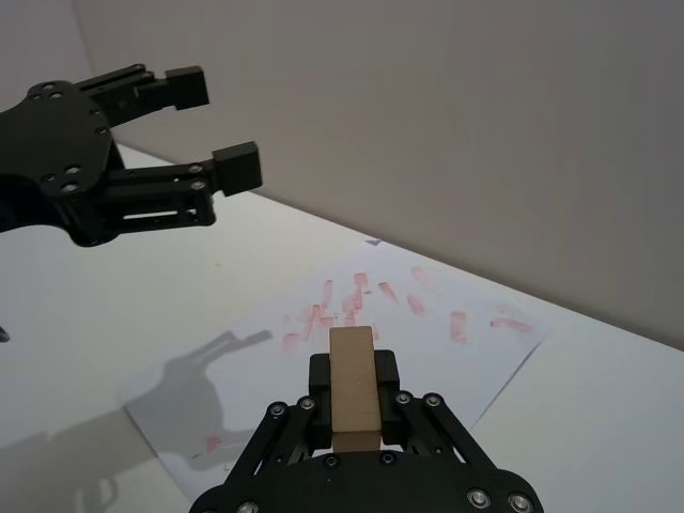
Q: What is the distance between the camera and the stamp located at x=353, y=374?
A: approximately 15.5 centimeters
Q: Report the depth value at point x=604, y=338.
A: approximately 36.1 centimeters
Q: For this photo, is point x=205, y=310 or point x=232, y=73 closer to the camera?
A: point x=205, y=310
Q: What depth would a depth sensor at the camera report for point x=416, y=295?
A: approximately 41.1 centimeters
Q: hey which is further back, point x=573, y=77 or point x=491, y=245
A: point x=491, y=245
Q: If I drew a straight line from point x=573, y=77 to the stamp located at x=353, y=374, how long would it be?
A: approximately 28.0 centimeters
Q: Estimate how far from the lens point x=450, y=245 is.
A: approximately 44.7 centimeters
